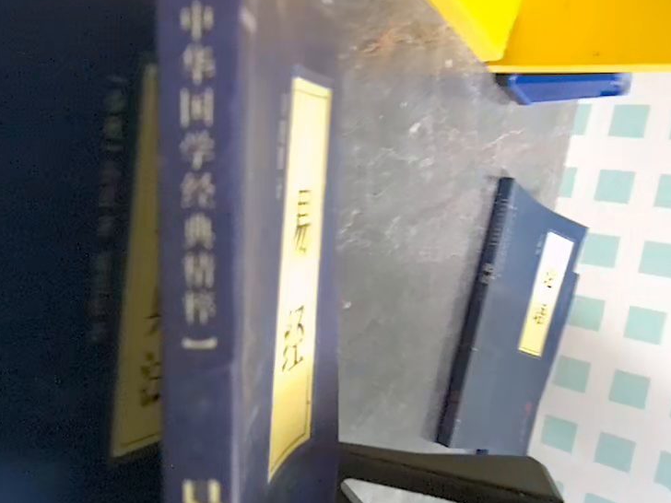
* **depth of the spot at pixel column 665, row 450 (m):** 0.652
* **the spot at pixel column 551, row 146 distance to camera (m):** 0.600
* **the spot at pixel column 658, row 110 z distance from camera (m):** 0.680
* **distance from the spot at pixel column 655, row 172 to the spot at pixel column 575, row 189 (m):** 0.066
